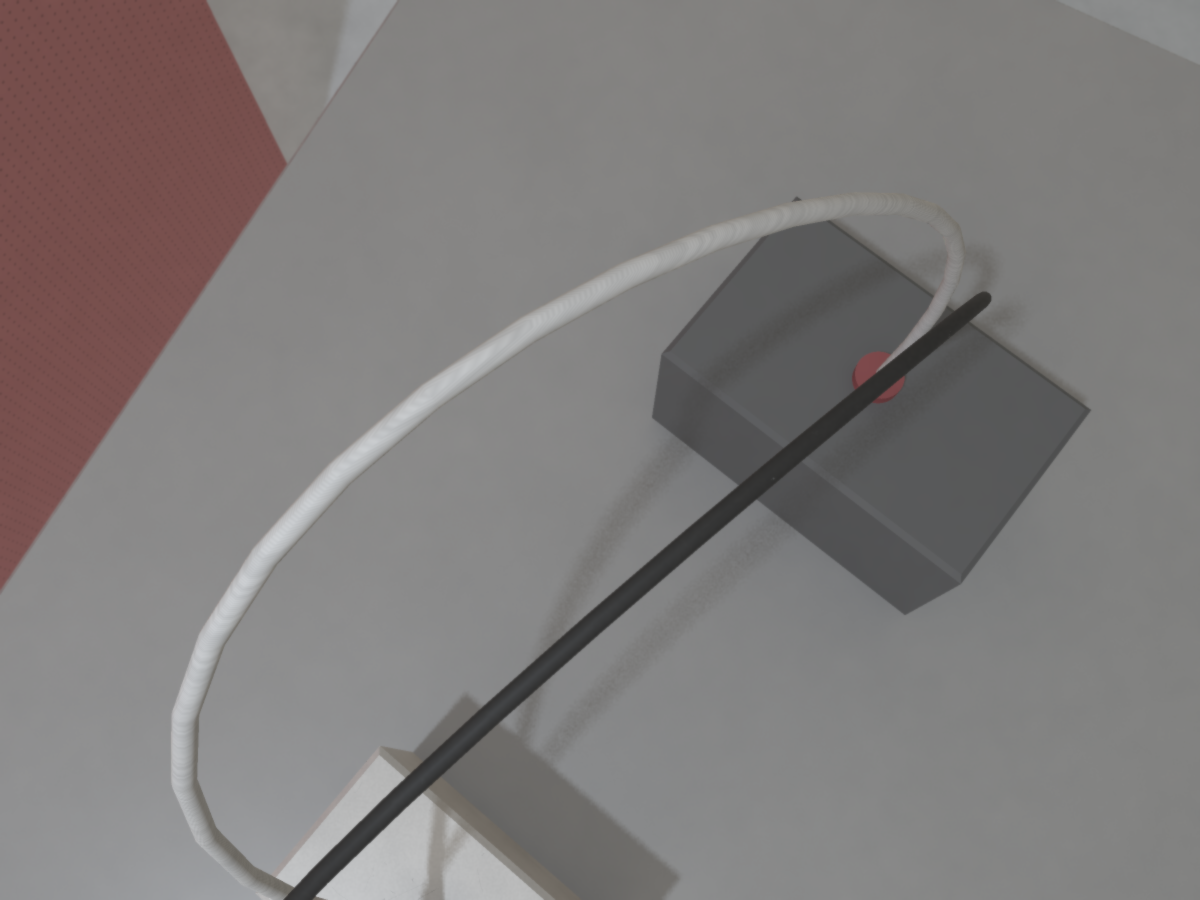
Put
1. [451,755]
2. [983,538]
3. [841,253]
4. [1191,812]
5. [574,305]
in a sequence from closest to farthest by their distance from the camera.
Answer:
[451,755] → [574,305] → [983,538] → [841,253] → [1191,812]

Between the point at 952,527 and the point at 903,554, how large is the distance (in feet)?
0.066

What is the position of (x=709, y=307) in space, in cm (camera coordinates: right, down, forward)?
(3.7, -4.8, 41.5)

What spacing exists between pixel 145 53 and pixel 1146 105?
29.98 inches

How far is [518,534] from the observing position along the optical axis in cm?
47.4

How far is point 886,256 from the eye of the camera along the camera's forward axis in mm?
505

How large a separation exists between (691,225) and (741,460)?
114 millimetres

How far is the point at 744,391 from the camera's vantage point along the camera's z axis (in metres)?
0.408

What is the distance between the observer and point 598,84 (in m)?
0.525

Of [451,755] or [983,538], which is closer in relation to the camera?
[451,755]

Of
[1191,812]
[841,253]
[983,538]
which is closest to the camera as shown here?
[983,538]

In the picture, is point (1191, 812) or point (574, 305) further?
point (1191, 812)

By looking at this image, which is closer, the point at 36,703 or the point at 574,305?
the point at 574,305

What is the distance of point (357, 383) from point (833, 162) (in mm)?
216

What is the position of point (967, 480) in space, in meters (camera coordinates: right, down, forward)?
(0.119, 0.010, 0.400)

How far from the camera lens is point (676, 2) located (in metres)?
0.536

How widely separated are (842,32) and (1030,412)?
212mm

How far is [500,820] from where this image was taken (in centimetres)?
44.6

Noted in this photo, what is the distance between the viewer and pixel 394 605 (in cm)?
46.7

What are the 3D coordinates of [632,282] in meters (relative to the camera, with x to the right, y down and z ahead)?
(0.005, -0.026, 0.192)

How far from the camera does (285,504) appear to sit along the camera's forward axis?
477 millimetres

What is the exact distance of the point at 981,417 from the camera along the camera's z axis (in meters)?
0.405

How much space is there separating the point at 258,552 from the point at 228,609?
0.037 ft
